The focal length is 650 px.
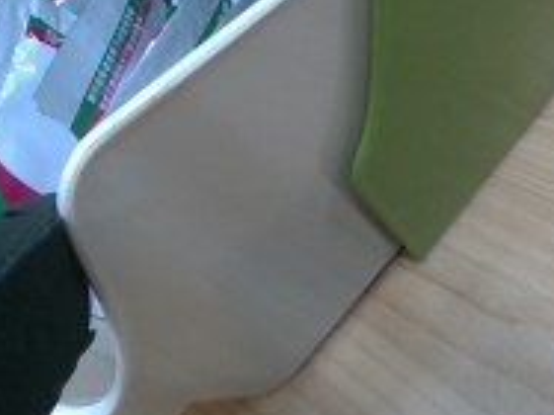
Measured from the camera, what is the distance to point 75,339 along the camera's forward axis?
0.086 metres

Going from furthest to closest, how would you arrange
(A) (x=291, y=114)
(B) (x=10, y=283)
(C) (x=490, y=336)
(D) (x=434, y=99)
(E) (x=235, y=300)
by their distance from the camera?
(C) (x=490, y=336) > (D) (x=434, y=99) > (E) (x=235, y=300) > (A) (x=291, y=114) > (B) (x=10, y=283)

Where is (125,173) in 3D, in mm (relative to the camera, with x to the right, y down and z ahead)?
(-20, -4, 84)

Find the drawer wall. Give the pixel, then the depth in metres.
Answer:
(226, 232), 0.108 metres

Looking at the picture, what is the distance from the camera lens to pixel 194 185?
0.310ft

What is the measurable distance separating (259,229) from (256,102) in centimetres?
2.9

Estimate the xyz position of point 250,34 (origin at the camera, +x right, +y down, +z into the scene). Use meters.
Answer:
(-0.004, -0.024, 0.088)

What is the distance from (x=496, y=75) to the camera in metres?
0.177

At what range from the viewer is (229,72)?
89 millimetres

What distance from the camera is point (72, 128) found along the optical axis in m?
0.162

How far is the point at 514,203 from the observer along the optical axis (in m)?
0.210

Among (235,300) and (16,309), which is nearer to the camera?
(16,309)

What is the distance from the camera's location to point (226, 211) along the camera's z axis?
0.341 ft

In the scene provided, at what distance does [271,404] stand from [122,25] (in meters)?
0.111

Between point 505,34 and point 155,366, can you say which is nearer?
point 155,366

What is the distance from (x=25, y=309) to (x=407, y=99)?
0.311ft

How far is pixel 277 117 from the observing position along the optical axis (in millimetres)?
101

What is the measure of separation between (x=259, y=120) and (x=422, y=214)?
9.3 centimetres
